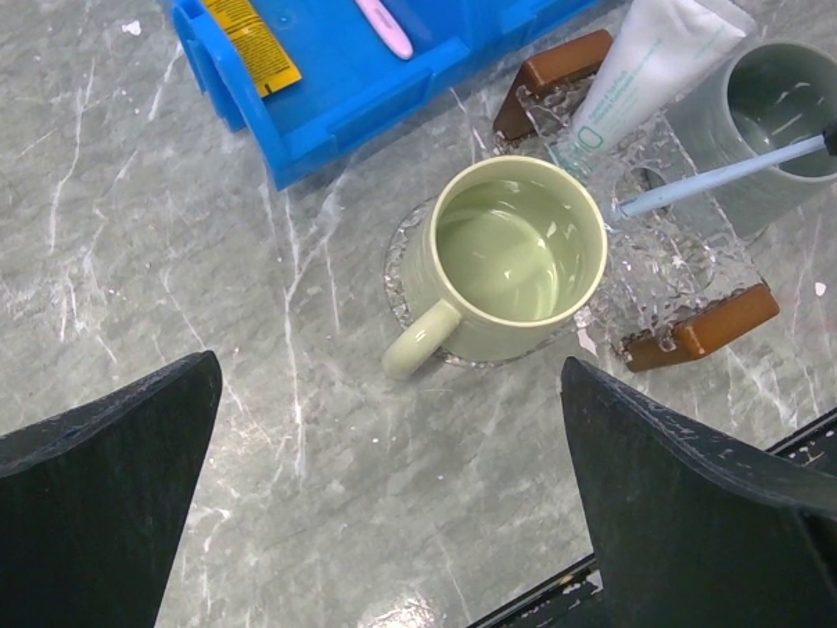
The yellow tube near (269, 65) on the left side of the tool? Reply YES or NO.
YES.
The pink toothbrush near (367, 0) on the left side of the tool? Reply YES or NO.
YES.
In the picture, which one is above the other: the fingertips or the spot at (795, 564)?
The fingertips.
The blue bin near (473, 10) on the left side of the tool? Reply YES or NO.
NO.
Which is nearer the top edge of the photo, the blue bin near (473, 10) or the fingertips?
The blue bin near (473, 10).
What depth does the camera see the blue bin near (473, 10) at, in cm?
34.3
